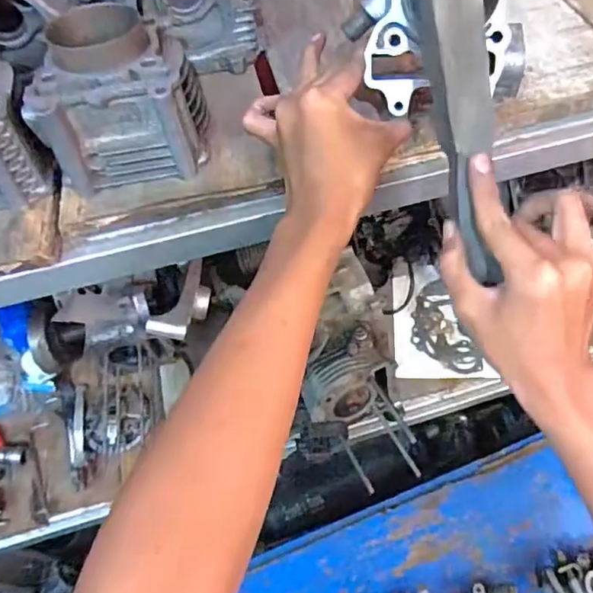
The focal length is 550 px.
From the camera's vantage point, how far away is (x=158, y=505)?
28.8 cm

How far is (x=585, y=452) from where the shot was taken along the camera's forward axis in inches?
12.48

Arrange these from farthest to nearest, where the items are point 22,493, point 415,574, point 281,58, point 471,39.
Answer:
point 22,493
point 415,574
point 281,58
point 471,39

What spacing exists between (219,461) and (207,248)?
173mm

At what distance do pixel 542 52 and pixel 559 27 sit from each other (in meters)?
0.042

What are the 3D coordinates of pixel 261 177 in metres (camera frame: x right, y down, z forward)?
(-0.026, -0.090, 0.414)

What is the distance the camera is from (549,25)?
0.487m

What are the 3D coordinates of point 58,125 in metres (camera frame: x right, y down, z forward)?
(-0.158, -0.115, 0.377)

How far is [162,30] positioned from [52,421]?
29.08 inches

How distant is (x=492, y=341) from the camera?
328 mm

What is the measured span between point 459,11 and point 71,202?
298mm

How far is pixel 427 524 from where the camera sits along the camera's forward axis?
84.5 centimetres

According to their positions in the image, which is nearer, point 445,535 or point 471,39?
point 471,39

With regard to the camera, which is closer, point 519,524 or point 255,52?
point 255,52

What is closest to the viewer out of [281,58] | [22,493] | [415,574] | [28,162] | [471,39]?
[471,39]

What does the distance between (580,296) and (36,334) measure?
2.567 ft

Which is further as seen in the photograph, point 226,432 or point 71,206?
point 71,206

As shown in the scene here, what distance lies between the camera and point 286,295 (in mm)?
350

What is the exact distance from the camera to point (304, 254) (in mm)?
361

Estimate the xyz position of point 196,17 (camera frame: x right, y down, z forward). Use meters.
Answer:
(-0.090, -0.252, 0.490)

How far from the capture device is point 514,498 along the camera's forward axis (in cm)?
85.0

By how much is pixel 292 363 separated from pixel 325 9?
397 millimetres

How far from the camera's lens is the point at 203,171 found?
0.420 m
